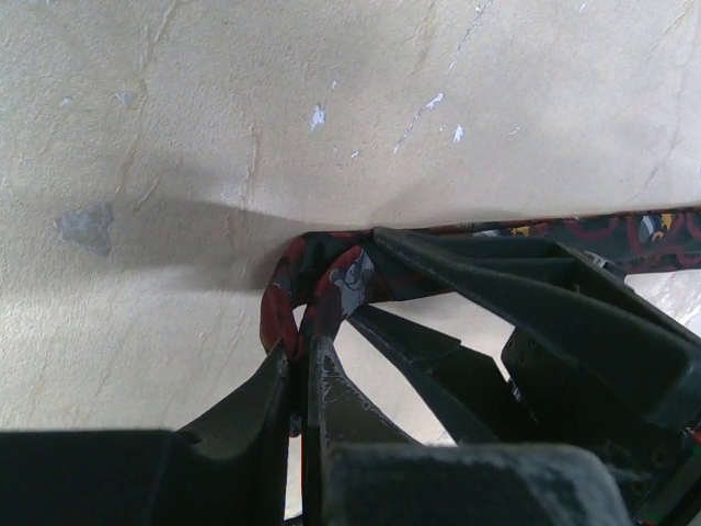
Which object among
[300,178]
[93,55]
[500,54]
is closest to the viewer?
[93,55]

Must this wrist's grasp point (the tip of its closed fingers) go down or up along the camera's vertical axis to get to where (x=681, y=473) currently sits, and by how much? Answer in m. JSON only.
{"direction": "down", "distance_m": 0.031}

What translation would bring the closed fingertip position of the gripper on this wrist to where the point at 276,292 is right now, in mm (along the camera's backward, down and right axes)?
(-21, -16, -13)

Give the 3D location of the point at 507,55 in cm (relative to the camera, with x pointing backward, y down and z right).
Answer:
(-20.3, -8.8, 6.7)

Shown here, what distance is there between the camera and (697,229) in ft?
1.180

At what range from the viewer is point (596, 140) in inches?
10.43

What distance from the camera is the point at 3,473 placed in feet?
0.102

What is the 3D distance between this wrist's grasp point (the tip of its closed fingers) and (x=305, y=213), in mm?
58

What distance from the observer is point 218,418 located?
8.4 cm

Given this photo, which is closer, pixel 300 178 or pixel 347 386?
pixel 347 386

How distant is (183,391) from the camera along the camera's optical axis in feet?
0.623

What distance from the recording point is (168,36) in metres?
0.131

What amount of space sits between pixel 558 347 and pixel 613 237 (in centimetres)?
18.8

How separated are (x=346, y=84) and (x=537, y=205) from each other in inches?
5.68

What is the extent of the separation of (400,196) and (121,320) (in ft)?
0.398

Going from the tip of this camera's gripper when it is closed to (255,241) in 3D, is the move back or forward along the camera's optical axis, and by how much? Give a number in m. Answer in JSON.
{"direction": "forward", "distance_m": 0.029}

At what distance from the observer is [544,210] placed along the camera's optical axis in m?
0.269

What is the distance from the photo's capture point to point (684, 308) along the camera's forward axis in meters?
0.476

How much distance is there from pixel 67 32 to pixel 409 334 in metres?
0.158

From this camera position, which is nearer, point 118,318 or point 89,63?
point 89,63

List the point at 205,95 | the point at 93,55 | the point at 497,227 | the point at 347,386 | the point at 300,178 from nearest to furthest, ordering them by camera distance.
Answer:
the point at 347,386
the point at 93,55
the point at 205,95
the point at 300,178
the point at 497,227

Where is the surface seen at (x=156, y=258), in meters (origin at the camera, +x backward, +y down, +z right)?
(-0.158, -0.002, -0.067)

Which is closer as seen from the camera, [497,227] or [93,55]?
[93,55]

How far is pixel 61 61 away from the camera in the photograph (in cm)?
12.0

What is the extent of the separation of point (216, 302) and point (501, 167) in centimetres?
14.9

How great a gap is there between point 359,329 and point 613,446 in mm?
98

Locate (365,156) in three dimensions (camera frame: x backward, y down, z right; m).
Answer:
(-0.186, -0.042, 0.006)
